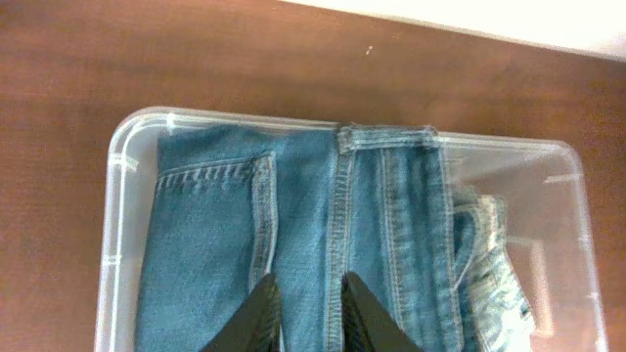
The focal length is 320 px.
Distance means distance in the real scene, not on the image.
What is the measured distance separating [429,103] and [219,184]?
0.33 meters

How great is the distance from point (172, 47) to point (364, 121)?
23.0cm

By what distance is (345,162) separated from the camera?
8.41 inches

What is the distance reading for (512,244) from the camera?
1.112ft

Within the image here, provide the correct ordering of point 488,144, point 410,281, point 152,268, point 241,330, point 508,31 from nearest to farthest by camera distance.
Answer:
point 241,330 < point 152,268 < point 410,281 < point 488,144 < point 508,31

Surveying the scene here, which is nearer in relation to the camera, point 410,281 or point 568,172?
point 410,281

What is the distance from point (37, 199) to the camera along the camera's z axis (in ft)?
0.92

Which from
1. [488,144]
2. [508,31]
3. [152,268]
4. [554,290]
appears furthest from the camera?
[508,31]

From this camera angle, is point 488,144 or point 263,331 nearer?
point 263,331

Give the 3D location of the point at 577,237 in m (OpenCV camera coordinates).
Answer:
(0.244, 0.056, 0.291)

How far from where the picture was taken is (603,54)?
1.796 feet

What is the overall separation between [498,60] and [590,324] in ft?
1.21

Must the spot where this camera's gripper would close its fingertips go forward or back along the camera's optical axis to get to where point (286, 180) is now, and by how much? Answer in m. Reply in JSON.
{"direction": "forward", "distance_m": 0.111}

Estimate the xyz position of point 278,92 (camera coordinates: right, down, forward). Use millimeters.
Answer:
(-41, -96, 363)

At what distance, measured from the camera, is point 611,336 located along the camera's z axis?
465 millimetres

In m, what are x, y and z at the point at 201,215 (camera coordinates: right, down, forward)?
(-0.070, 0.025, 0.199)

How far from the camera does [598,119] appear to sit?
0.53 meters

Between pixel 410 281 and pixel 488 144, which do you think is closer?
pixel 410 281

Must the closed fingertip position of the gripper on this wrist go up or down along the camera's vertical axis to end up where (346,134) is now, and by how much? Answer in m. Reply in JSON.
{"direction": "up", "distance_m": 0.062}

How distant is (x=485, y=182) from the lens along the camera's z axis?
0.35 meters

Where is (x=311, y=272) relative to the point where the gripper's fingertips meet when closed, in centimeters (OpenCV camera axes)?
(0.0, 2.8, 10.8)

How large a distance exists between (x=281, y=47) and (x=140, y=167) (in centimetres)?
23.0

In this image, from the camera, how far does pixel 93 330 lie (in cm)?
27.8

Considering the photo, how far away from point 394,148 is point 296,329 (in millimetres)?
136

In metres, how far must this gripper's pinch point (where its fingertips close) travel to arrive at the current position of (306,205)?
0.11

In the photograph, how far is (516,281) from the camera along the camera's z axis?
30.1cm

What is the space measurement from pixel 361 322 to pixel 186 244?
6.28 inches
